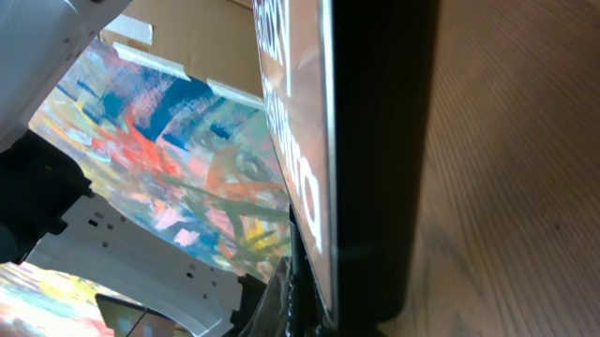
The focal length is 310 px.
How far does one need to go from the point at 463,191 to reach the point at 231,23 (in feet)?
2.007

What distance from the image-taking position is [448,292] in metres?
0.269

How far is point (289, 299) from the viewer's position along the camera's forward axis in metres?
0.070

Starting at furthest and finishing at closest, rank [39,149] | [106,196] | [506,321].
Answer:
[106,196], [39,149], [506,321]

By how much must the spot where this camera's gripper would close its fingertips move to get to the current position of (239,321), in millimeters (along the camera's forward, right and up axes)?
(228, -61, -130)

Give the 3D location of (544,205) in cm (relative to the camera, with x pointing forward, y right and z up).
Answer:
(21.5, 17.7, -2.8)

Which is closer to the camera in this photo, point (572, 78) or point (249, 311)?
point (572, 78)

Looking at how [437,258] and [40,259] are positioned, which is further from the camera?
[437,258]

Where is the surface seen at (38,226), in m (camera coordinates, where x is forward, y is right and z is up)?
(0.252, -0.216, -0.049)

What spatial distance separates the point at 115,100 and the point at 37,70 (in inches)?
30.14

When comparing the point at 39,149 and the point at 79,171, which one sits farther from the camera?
the point at 79,171

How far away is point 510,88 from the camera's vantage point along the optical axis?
0.279 meters

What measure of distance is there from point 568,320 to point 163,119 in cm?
93.0

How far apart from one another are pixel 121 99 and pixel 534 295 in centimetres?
96.7

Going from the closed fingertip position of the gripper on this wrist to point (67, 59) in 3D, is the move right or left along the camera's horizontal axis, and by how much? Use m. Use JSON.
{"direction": "left", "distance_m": 0.157}

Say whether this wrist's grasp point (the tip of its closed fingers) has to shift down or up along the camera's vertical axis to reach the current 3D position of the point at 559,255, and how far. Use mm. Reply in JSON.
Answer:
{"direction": "down", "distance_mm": 23}

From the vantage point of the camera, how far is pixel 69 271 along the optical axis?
257mm

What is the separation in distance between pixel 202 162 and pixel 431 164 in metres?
0.799

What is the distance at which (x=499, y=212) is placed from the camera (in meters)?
0.247

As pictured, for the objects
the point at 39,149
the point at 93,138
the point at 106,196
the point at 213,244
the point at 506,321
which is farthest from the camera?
the point at 213,244

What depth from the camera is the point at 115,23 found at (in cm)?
70.5

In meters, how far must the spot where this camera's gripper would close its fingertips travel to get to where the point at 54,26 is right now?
0.197

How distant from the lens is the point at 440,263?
0.289 metres

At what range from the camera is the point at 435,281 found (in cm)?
28.9

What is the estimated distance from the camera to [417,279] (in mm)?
312

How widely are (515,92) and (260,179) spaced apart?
0.834 meters

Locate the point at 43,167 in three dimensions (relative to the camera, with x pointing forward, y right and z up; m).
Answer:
(0.266, -0.224, 0.000)
